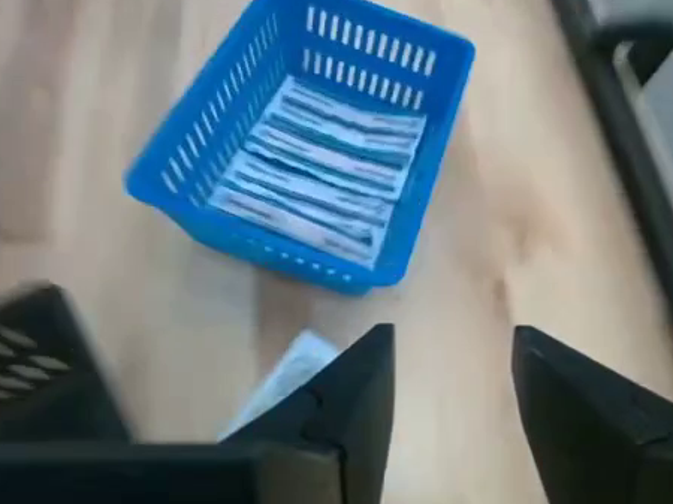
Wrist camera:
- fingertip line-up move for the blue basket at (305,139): Left: 0.071 m, up: 0.022 m
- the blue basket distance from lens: 0.278 m
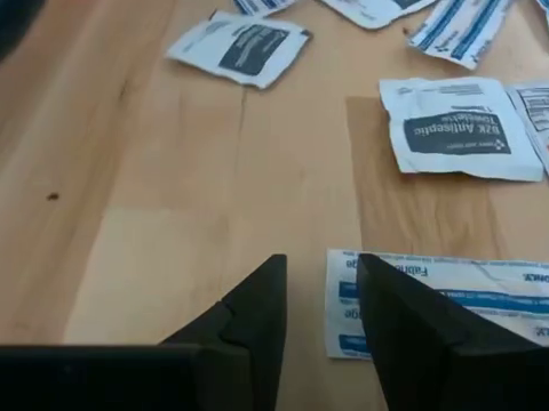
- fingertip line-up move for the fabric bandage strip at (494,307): Right: 0.049 m, down: 0.008 m
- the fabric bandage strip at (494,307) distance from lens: 0.107 m
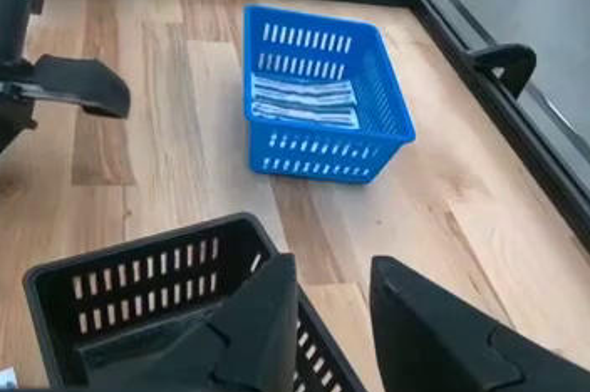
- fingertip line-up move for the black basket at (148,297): Left: 0.078 m, down: 0.095 m
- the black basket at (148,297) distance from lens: 0.274 m
